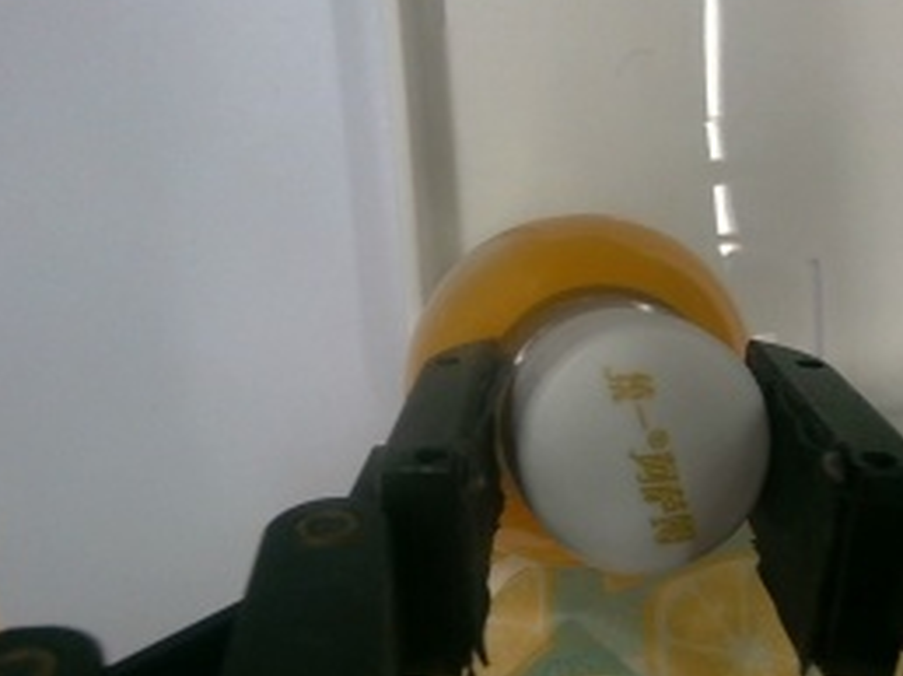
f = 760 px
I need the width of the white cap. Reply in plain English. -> Best guess: 3.1 centimeters.
